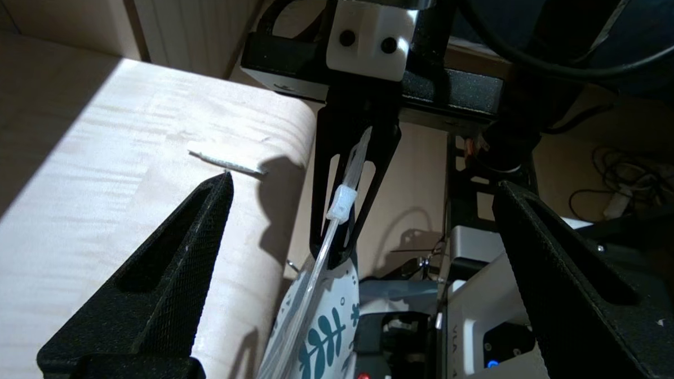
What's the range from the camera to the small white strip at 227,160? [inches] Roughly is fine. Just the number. 13
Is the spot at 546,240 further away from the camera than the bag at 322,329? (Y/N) N
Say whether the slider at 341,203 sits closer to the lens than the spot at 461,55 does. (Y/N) Y
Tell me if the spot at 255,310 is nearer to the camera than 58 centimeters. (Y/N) Y
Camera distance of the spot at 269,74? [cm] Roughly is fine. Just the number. 16
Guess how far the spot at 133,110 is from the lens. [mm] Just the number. 354
